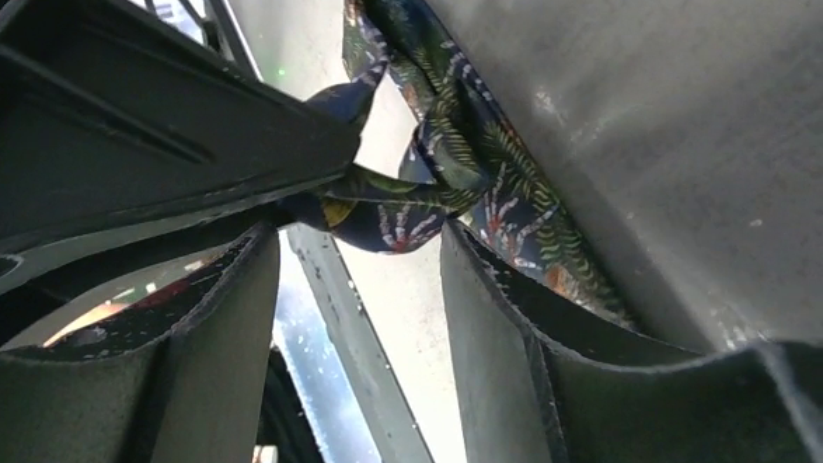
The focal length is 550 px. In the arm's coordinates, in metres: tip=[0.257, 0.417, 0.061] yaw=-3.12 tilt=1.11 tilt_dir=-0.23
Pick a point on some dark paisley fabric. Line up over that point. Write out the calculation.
Dark paisley fabric: at (468, 170)
Going straight down, the gripper lands at: (360, 229)
Error right in the picture ≈ 0.004 m
Error up in the picture ≈ 0.013 m
Picture right, in the arm's axes = (cos(yaw), sin(yaw)) = (cos(-3.12), sin(-3.12)) = (-1.000, -0.022)
Picture up, in the arm's axes = (-sin(yaw), cos(yaw)) = (0.022, -1.000)
Move = error right × picture right + error up × picture up = 0.004 × (-1.000, -0.022) + 0.013 × (0.022, -1.000) = (-0.004, -0.013) m
Target = tip + move = (0.257, 0.417) + (-0.004, -0.013) = (0.253, 0.404) m
Length of the move = √((-0.004)² + (-0.013)²) = 0.014 m
Lined up before the move (within 0.02 m)? 0.014 < 0.02, so yes
